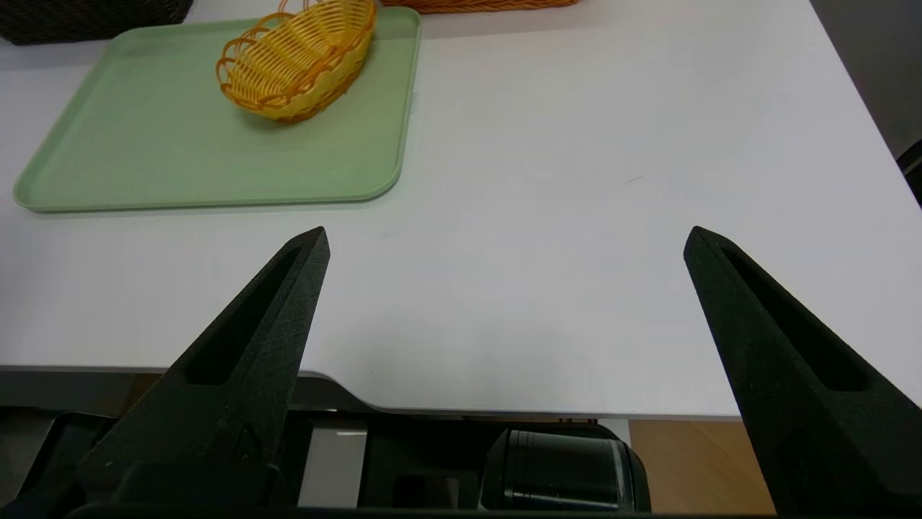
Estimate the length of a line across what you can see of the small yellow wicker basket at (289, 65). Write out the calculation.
True span ≈ 13.4 cm
Opposite edges: (217, 61), (364, 61)
Span in pixels = 364 - 217 = 147 px
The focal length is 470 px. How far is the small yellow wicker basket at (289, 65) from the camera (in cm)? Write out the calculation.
Depth = focal length · true span / span in pixels = 470 · 13.4 / 147 = 42.8 cm
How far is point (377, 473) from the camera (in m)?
0.361
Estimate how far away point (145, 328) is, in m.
0.364
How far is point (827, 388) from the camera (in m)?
0.071
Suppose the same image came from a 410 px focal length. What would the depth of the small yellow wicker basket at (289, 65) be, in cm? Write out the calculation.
Depth = focal length · true span / span in pixels = 410 · 13.4 / 147 = 37.4 cm
